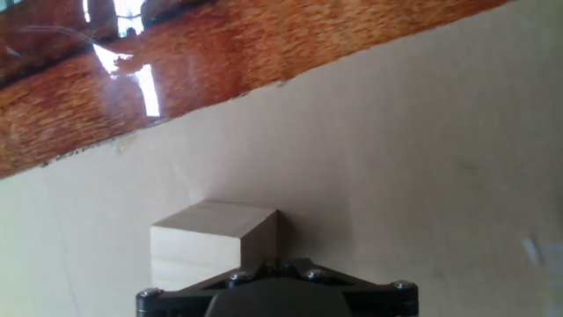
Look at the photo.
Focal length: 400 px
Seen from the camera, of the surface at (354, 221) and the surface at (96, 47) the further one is the surface at (96, 47).
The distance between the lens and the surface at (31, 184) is 35.2 cm.
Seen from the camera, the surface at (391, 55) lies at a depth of 23.8 cm.
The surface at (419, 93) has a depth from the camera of 23.4 cm.
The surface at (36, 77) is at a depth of 33.8 cm.
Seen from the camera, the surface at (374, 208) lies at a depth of 25.1 cm.
